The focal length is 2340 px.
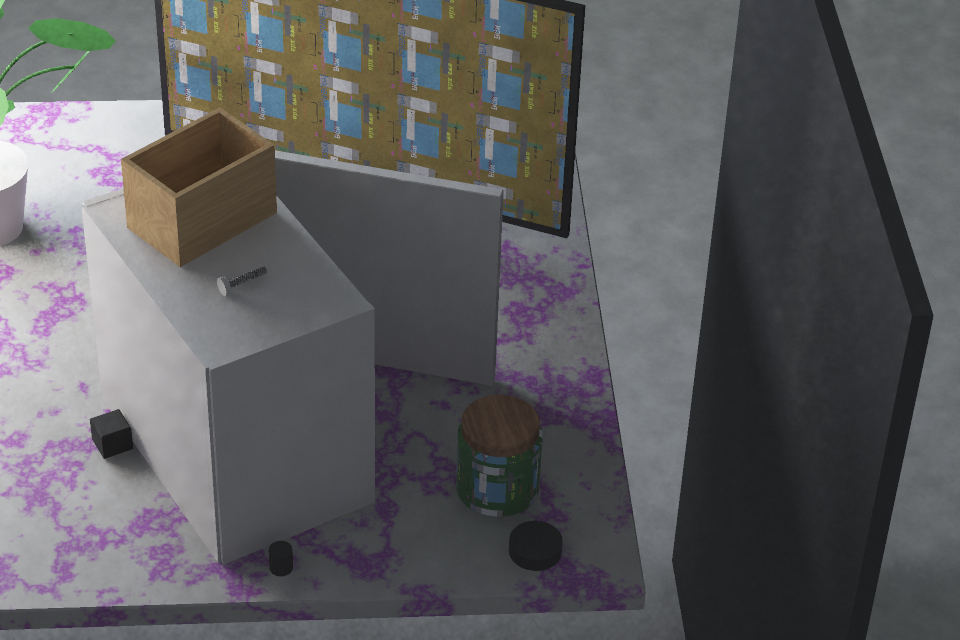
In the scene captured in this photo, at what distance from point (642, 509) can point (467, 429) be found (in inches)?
53.35

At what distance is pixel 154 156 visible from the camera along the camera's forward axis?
7.580 feet

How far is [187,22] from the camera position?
264.6 centimetres

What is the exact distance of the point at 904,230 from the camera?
2209 millimetres

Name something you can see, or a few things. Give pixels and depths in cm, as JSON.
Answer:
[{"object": "bin", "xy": [206, 201], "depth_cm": 227.8}, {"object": "jar", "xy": [499, 455], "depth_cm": 236.6}]

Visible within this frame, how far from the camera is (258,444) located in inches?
90.06

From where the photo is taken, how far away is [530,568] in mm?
2371

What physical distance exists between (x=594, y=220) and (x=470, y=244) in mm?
1801

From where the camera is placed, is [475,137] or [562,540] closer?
[562,540]

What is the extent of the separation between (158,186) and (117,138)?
66.0 cm

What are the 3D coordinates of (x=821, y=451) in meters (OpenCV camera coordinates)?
(0.367, 0.141, 2.514)

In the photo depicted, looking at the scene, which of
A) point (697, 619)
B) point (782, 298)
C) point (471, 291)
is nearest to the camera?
point (471, 291)

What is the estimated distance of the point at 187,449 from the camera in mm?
2329

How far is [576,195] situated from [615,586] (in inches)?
24.95

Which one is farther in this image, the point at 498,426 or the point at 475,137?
the point at 475,137

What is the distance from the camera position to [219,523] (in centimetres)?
233.1

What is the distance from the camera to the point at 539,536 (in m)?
2.39

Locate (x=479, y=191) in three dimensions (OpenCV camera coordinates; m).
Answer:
(-0.001, -0.132, 2.403)
